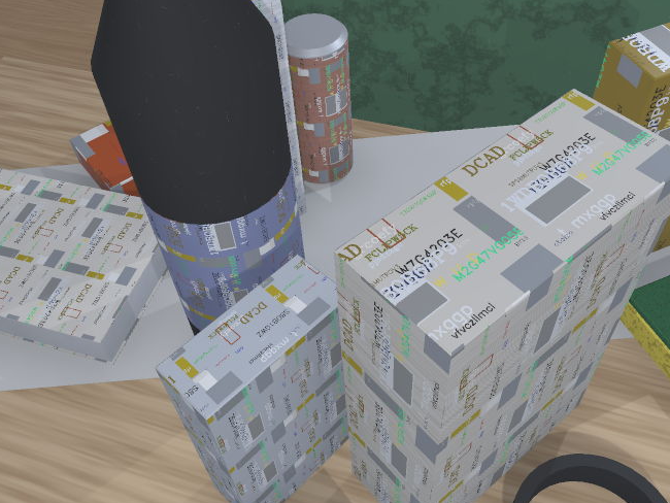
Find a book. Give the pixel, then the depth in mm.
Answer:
(39, 262), 519 mm

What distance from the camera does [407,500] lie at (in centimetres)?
36.9

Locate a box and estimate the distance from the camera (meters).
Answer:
(495, 303), 0.246 meters

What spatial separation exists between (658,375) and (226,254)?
0.30 metres

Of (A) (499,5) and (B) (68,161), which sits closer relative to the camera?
(B) (68,161)

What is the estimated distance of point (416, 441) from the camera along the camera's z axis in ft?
1.01

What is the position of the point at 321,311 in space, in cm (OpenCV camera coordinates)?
(-0.7, 2.9, 33.2)

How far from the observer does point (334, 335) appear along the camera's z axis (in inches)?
13.74

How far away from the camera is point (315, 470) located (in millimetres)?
436

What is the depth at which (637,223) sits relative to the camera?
0.29 meters

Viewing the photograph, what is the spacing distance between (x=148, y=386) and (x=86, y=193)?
0.585 ft

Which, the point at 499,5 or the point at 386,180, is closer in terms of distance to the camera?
the point at 386,180

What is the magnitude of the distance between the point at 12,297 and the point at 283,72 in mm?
253

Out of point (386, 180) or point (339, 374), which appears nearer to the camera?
point (339, 374)

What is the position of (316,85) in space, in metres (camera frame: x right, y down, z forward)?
(-0.013, -0.122, 0.514)

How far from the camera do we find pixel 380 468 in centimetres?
37.7

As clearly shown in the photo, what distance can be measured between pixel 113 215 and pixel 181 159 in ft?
0.79

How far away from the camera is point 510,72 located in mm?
982

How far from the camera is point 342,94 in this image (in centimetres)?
53.3
